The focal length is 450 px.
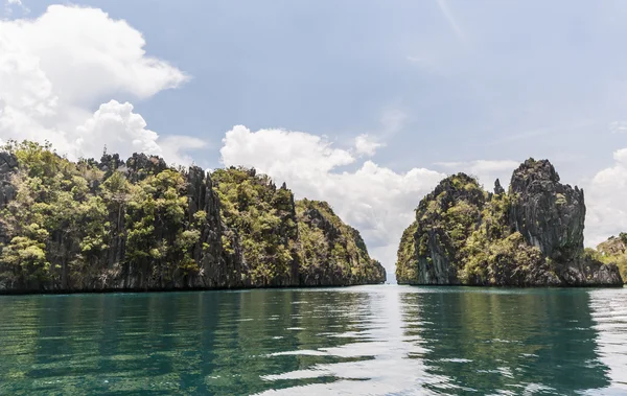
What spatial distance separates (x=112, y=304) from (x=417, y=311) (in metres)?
30.7

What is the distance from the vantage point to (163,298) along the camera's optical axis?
61219 mm

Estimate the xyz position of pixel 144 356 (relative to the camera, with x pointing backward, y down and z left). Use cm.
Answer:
(-1633, 573, 608)

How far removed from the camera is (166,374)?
13406mm

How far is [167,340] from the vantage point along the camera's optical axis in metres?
20.4

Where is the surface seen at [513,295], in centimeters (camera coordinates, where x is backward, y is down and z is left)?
(-7000, 1502, -3092)

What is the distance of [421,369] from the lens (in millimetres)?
14305

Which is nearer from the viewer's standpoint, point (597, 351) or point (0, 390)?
point (0, 390)

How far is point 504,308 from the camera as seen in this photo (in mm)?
39812

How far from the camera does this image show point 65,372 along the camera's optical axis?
13656 millimetres

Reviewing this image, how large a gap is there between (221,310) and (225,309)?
1400 mm

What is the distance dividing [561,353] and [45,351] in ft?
64.2

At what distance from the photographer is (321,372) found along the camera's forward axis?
13.8m

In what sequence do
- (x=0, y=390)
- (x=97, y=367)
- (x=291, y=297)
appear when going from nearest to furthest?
(x=0, y=390) → (x=97, y=367) → (x=291, y=297)

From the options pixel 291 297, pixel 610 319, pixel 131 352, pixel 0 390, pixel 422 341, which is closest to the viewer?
pixel 0 390

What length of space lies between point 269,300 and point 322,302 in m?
7.77

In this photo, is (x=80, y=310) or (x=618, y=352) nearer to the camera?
(x=618, y=352)

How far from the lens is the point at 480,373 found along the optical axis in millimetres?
13680

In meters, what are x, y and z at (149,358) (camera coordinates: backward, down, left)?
(-15.90, 5.65, 5.74)

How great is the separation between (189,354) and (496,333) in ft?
49.2

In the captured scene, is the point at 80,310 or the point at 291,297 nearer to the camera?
the point at 80,310

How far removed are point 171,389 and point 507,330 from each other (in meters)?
18.5

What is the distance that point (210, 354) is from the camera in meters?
16.7
